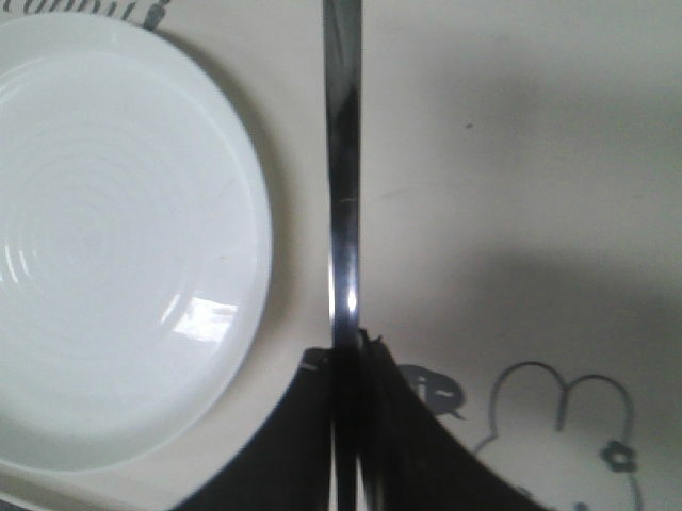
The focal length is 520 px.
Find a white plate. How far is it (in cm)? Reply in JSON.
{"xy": [135, 213], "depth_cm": 22.0}
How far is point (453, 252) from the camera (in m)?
0.20
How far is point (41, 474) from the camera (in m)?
0.23
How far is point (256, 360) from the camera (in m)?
0.21
